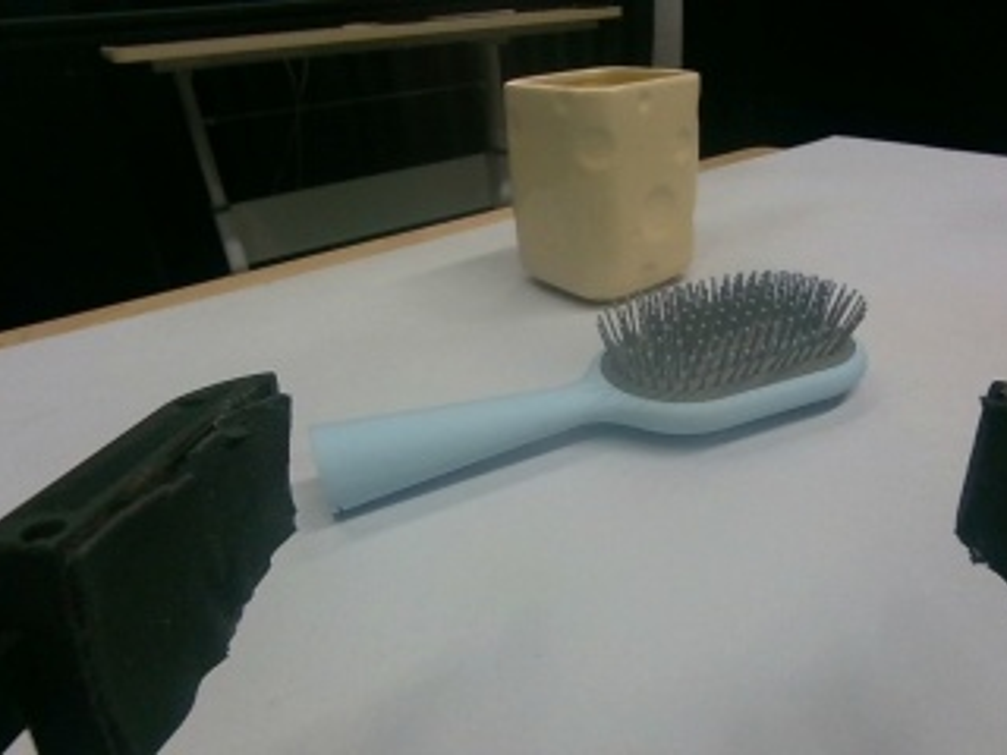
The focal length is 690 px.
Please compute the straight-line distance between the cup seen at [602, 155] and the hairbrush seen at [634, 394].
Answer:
~5 inches
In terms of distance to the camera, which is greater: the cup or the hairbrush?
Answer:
The cup
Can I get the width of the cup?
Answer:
~4 inches
